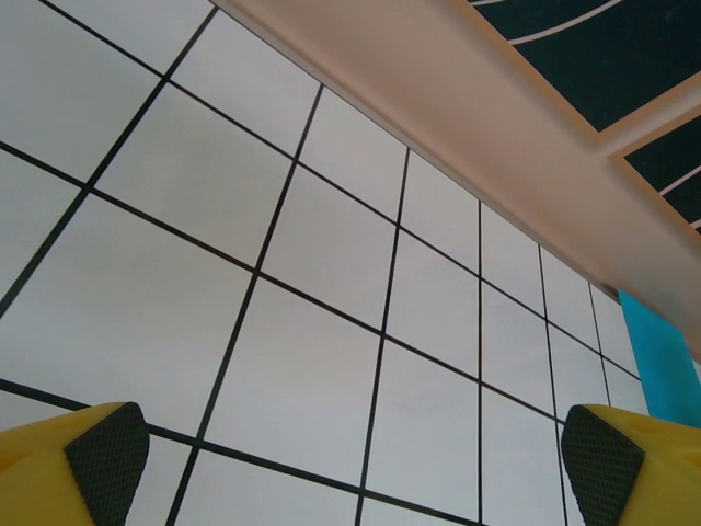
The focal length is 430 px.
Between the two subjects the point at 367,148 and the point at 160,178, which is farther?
the point at 367,148

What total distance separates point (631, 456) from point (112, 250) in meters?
0.23

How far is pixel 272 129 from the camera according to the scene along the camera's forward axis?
31.8 centimetres

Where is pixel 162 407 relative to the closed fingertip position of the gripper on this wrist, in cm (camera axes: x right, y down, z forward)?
(-8.9, 3.3, 11.0)

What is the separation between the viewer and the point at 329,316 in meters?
0.28

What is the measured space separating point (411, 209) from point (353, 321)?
132 mm

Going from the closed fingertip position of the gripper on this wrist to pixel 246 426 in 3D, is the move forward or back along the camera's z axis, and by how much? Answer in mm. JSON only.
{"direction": "forward", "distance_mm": 129}

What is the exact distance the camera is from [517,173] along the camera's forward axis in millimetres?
457

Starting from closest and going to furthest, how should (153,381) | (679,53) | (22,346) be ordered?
(22,346), (153,381), (679,53)

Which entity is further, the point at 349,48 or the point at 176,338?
the point at 349,48

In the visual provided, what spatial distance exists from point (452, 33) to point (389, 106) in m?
0.08

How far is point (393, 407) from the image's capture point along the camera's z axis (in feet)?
0.93

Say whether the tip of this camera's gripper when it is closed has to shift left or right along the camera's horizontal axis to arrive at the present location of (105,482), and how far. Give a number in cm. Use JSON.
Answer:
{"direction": "left", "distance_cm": 4.7}

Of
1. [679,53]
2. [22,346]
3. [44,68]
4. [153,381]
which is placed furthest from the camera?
[679,53]

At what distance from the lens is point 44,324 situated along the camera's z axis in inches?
7.45

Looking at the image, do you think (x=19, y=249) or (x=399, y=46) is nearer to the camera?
(x=19, y=249)

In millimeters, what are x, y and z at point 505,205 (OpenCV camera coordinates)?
(174, -67, 480)

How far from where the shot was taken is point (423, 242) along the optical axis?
1.214 feet

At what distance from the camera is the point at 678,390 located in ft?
1.85

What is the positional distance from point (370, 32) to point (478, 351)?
0.28m

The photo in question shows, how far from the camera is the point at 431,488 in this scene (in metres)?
0.28

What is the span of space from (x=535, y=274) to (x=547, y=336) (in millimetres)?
70

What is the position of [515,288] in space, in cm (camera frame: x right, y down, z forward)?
(16.5, 2.3, 42.7)

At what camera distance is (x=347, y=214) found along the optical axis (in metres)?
0.33

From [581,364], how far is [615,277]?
0.18m

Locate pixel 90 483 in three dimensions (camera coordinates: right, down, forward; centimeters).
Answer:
(-4.6, 3.9, 7.6)

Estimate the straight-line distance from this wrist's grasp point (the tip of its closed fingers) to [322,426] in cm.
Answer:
16.6
